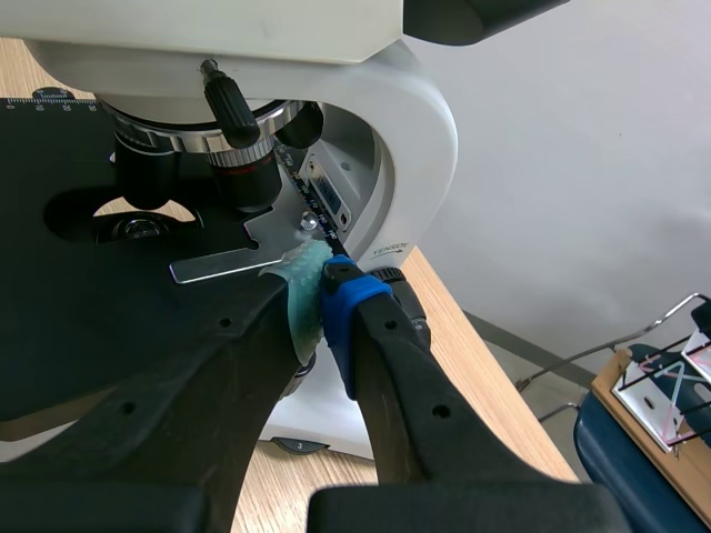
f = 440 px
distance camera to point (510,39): 33 inches
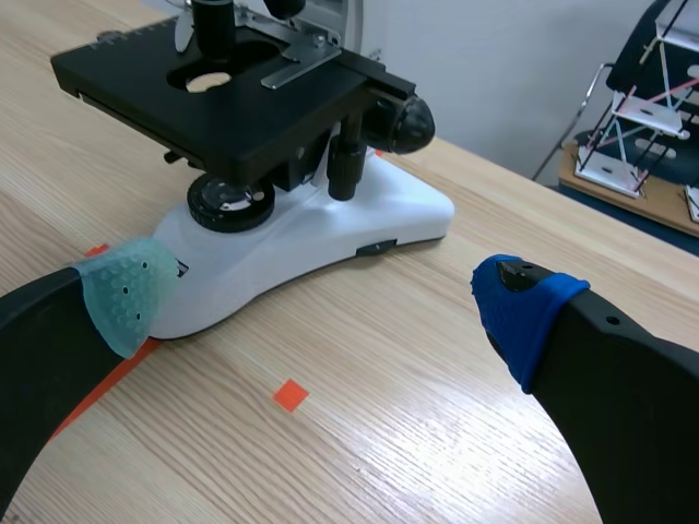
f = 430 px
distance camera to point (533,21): 44 inches
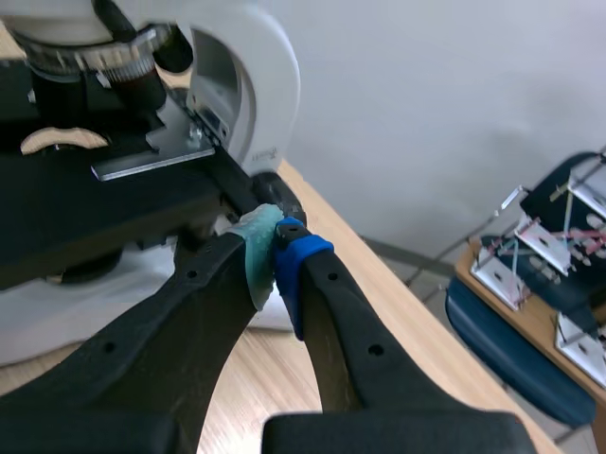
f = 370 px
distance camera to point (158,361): 3 inches
